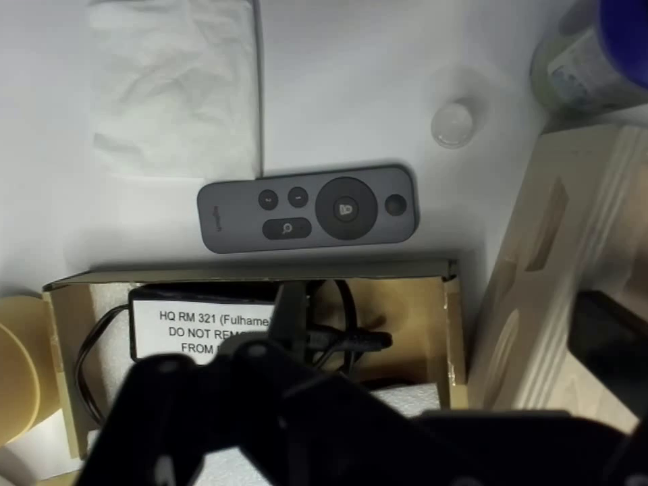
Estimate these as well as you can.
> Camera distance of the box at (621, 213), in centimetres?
Around 15 centimetres
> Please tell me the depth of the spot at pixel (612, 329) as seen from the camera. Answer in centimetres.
Around 13 centimetres
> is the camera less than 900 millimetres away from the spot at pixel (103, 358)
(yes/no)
Yes
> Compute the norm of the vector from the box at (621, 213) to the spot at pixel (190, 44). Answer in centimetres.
Around 26 centimetres
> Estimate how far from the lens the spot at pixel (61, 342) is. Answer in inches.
Around 13 inches
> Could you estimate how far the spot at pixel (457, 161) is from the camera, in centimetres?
Around 29 centimetres
